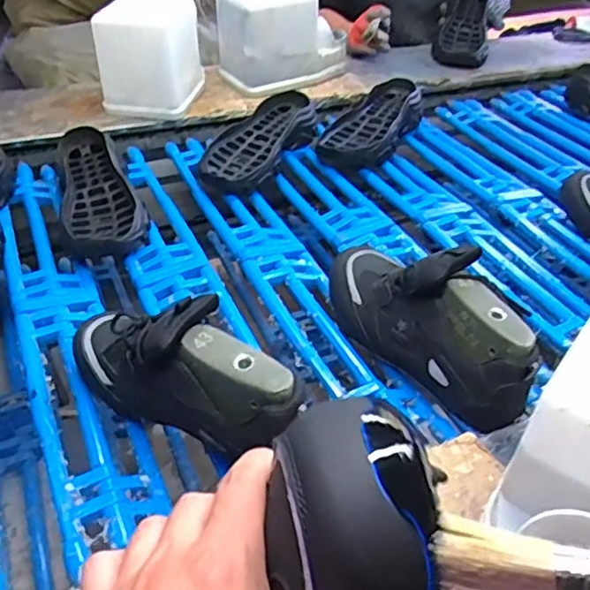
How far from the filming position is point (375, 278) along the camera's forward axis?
0.72m

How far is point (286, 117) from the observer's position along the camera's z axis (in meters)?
1.15

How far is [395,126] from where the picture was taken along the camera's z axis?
114.4 cm

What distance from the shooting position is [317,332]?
758 millimetres

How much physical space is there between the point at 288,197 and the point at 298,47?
37.6 cm

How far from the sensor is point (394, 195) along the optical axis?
1017mm

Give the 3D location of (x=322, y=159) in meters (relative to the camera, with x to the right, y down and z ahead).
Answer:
(0.047, -0.228, 1.066)

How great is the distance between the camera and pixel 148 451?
1.981ft

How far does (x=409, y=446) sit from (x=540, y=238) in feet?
2.67

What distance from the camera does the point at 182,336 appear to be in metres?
0.53

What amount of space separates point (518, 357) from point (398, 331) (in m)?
0.14

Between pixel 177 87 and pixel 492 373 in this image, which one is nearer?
pixel 492 373

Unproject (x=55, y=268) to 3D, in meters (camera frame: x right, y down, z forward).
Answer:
(-0.317, -0.036, 0.837)

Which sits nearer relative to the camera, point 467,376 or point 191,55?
point 467,376

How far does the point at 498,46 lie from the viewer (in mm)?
1732

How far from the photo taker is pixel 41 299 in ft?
2.54

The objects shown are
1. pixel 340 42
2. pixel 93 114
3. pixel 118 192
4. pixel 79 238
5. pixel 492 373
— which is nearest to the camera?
pixel 492 373

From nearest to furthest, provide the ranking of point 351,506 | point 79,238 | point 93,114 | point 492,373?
point 351,506
point 492,373
point 79,238
point 93,114

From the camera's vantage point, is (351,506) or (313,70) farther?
(313,70)

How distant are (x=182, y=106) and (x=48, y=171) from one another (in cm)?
26.4

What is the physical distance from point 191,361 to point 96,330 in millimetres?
167

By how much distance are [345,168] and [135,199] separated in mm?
354

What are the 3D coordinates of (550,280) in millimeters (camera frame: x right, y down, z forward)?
(348, -20, 862)
